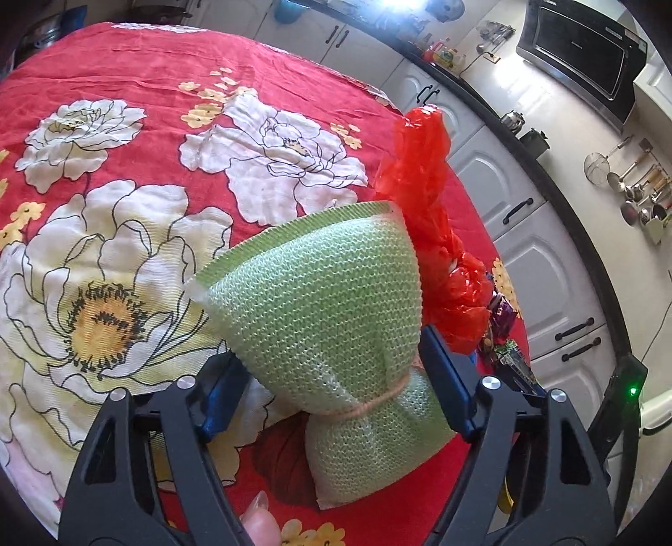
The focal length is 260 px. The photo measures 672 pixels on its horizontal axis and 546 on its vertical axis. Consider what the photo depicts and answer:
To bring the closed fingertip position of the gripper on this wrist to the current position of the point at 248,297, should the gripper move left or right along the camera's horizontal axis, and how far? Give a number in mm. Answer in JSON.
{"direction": "left", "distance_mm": 27}

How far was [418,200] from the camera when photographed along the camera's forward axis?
11.1 centimetres

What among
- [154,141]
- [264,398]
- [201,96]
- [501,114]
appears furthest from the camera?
[501,114]

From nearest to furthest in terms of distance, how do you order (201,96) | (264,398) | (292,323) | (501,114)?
(292,323)
(264,398)
(201,96)
(501,114)

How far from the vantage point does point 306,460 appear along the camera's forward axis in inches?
3.81

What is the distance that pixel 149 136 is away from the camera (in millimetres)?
130

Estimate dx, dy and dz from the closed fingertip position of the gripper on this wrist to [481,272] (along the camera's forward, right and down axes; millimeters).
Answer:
(6, 87, -32)

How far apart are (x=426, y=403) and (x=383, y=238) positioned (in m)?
0.07

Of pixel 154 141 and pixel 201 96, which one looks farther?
pixel 201 96

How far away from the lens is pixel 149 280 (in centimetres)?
9.5

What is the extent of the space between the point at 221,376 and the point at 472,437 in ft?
0.28

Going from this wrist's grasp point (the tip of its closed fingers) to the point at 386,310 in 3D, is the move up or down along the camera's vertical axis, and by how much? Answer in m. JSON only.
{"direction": "up", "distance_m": 0.020}

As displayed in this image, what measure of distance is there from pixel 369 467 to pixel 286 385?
51 millimetres

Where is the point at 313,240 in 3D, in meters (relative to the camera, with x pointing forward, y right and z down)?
(0.090, -0.008, -0.010)

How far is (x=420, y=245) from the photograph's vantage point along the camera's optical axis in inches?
4.84

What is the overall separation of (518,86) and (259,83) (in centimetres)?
171.5

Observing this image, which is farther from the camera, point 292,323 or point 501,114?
point 501,114

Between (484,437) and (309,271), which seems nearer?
(484,437)

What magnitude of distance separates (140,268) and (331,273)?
3.50 inches

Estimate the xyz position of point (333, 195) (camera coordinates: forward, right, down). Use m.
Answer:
(0.201, -0.002, -0.057)

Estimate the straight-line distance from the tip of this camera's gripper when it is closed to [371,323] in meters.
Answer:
0.05

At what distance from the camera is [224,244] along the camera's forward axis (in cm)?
12.7

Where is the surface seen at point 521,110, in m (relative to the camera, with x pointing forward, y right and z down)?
(1.018, 1.104, -0.933)

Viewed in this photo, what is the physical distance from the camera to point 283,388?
77 millimetres

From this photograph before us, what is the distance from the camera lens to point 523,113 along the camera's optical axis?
101.0 cm

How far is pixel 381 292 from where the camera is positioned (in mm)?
87

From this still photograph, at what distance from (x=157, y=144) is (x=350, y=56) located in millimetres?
1503
